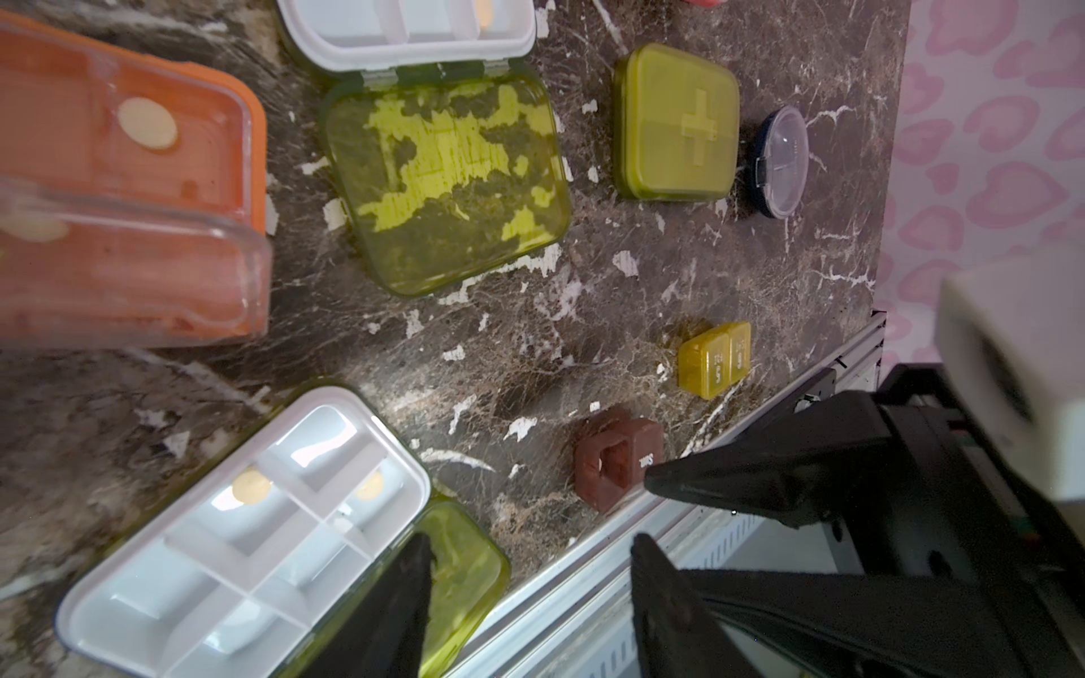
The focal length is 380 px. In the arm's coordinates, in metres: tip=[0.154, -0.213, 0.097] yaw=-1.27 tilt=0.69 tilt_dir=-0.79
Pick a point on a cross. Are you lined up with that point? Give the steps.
Cross: pixel (698, 125)
Spot straight below the gripper: (409, 432)
Error right in the image ≈ 0.165 m
Error up in the image ≈ 0.140 m
Image right, in the arm's axes = (cos(yaw), sin(yaw)) = (cos(-1.27), sin(-1.27)) = (0.296, -0.955)
Image up, in the arm's axes = (-sin(yaw), cos(yaw)) = (0.955, 0.296)
Move = error right × image right + error up × image up = 0.165 × (0.296, -0.955) + 0.140 × (0.955, 0.296) = (0.183, -0.116) m
Target = tip + move = (0.154, -0.213) + (0.183, -0.116) = (0.337, -0.329) m
Length of the move = √(0.183² + (-0.116)²) = 0.217 m
Lined up (within 0.02 m)? 0.217 ≥ 0.02, so no
